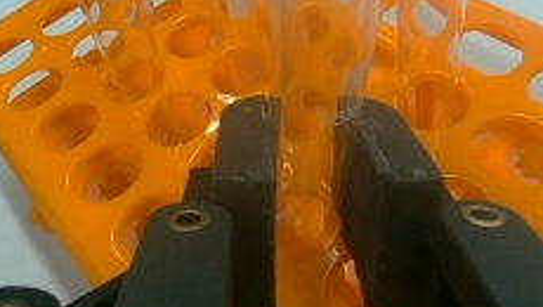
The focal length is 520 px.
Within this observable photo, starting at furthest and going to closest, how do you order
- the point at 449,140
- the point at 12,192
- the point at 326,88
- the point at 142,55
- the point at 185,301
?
the point at 12,192, the point at 142,55, the point at 449,140, the point at 326,88, the point at 185,301

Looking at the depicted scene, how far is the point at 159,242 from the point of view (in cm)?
6.9

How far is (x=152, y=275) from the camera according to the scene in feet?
0.21

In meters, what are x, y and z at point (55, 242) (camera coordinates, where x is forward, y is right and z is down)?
(0.178, -0.075, 0.031)

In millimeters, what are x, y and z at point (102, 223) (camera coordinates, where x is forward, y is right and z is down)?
(118, -39, 16)

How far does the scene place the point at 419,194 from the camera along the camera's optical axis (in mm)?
77

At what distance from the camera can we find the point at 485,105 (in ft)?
0.39

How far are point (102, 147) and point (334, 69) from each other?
7.5cm

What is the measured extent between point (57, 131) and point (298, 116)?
0.09m

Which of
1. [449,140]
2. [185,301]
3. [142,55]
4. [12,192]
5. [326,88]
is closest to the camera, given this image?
[185,301]

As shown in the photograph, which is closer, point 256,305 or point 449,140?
point 256,305

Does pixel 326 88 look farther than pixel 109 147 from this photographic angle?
No

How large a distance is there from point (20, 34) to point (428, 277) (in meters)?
0.15

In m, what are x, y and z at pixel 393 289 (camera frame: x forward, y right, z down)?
(0.082, 0.019, 0.022)

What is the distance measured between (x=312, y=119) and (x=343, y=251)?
0.087ft

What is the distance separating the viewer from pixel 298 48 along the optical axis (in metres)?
0.08

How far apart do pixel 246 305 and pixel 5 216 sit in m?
0.14

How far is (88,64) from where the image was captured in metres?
0.16

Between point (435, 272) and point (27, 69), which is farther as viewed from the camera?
point (27, 69)

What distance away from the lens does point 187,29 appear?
158 mm

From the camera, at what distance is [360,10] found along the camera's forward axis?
0.08 meters

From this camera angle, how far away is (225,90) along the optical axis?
0.14 meters

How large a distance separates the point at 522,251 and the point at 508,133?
0.06 m
